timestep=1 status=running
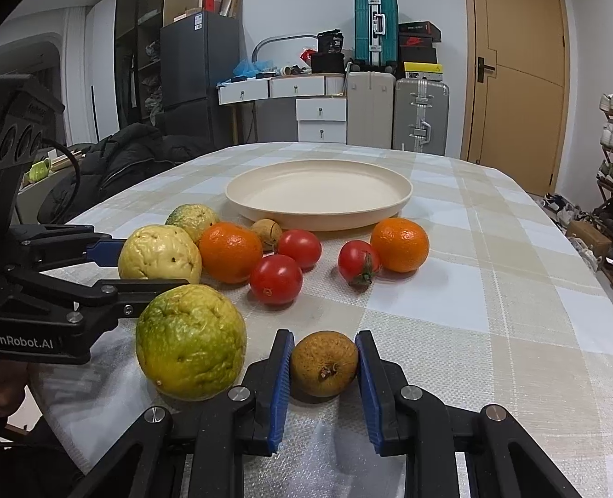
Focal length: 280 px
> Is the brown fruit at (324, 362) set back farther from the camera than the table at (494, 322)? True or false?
false
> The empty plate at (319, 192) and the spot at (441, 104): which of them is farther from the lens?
The spot at (441, 104) lies farther out.
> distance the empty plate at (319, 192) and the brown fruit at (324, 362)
Somewhere around 249 mm.
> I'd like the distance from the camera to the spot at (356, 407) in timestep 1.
It's about 104 mm away.
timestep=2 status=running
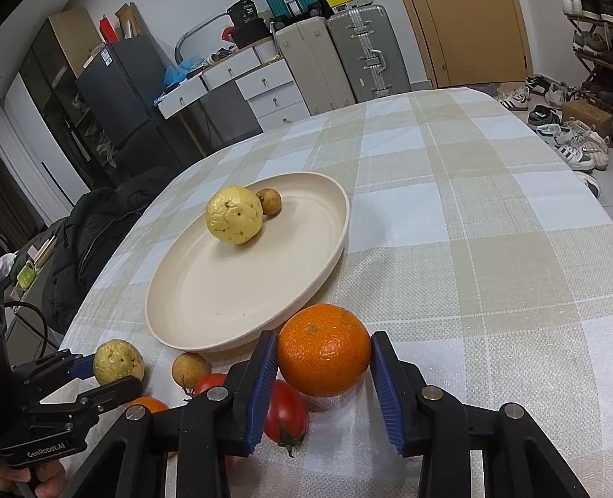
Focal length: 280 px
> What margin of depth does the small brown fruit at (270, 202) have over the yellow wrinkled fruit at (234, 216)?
Depth difference is 38 mm.
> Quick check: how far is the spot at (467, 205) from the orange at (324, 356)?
Around 169 mm.
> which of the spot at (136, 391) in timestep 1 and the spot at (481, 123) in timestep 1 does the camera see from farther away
That would be the spot at (481, 123) in timestep 1.
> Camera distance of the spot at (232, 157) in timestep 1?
578 mm or so.
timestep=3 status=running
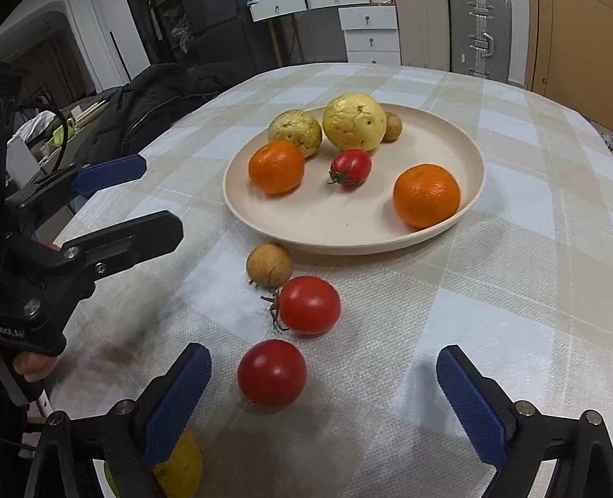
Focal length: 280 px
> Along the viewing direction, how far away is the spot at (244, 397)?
About 124 mm.
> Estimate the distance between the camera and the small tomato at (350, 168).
The camera is 186 mm from the small tomato at (350, 168).
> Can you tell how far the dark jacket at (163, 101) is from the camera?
Estimated at 695 mm.
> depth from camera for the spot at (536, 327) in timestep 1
Roughly 130 mm.
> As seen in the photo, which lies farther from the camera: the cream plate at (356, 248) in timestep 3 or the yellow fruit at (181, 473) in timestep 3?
The cream plate is deeper.
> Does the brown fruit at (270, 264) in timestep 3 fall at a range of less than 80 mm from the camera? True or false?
false
